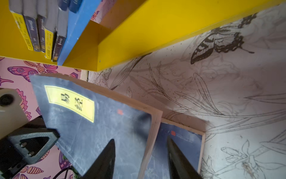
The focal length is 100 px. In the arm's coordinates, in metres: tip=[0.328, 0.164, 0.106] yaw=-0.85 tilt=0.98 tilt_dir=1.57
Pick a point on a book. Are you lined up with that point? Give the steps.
Book: at (92, 121)
Where the gripper would land, going straight down: (179, 128)
Error right in the image ≈ -0.076 m
Error up in the image ≈ 0.012 m
Image right, in the arm's axes = (cos(yaw), sin(yaw)) = (cos(-0.85), sin(-0.85)) = (0.660, -0.751)
Image up, in the arm's axes = (-sin(yaw), cos(yaw)) = (0.751, 0.660)
Move = error right · image right + error up · image up = -0.076 · (0.660, -0.751) + 0.012 · (0.751, 0.660) = (-0.041, 0.065) m
New position = tip + move = (0.328, 0.164) + (-0.041, 0.065) = (0.287, 0.229) m
Length of the move = √((-0.041)² + 0.065²) = 0.077 m
Lined up (within 0.02 m)? 0.077 ≥ 0.02, so no
